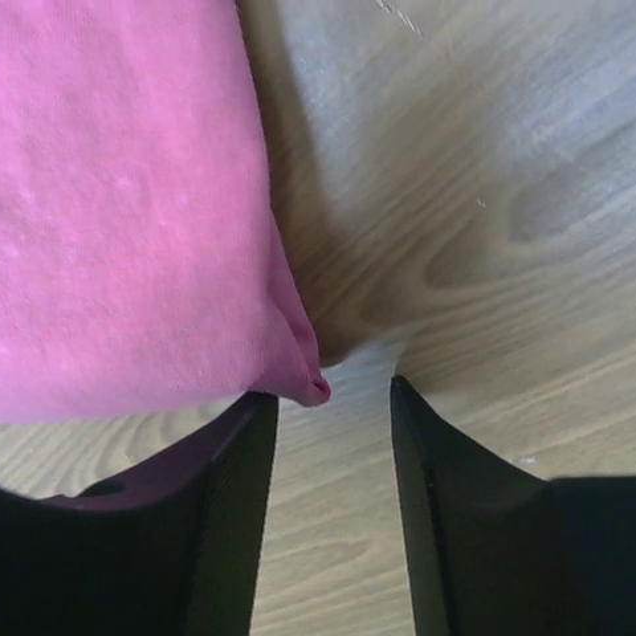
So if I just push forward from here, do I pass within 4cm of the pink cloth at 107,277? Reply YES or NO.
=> NO
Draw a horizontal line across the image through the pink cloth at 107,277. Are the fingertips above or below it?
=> Below.
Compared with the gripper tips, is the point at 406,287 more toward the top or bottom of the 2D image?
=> Top.
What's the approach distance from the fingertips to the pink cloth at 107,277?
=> 0.4in forward.
